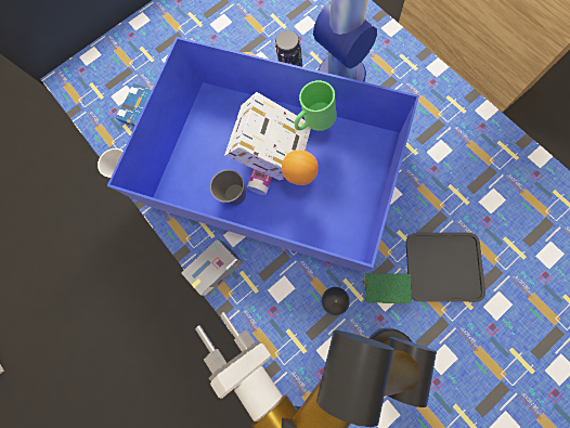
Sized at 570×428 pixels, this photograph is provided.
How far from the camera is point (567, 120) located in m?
1.672

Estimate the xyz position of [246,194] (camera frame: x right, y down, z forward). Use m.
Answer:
(-0.102, -0.052, 0.872)

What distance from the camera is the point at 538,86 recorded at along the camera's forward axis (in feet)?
5.706

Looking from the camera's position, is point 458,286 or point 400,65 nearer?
point 458,286

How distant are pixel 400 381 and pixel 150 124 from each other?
76.4cm

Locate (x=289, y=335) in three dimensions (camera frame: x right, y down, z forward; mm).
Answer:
(13, 295, 775)

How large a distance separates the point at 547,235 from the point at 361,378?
0.686m

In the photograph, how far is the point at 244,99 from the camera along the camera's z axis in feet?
3.093

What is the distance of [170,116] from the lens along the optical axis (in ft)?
2.866

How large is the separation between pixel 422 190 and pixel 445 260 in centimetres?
19.0

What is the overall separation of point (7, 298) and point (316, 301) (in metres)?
1.879

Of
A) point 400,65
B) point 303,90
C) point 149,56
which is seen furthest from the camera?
point 149,56

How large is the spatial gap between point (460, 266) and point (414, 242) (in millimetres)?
122

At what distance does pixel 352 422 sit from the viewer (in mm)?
379

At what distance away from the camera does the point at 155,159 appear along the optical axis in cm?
86.5

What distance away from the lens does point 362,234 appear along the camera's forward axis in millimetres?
808

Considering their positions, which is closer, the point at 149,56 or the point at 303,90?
the point at 303,90

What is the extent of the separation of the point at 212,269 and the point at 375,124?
56.9 cm

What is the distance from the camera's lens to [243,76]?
0.867m

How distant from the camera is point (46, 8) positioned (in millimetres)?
917

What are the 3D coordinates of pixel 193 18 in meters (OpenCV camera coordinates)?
(-0.283, -0.609, 1.035)

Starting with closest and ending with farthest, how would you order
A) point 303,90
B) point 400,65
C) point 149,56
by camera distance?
point 303,90
point 400,65
point 149,56
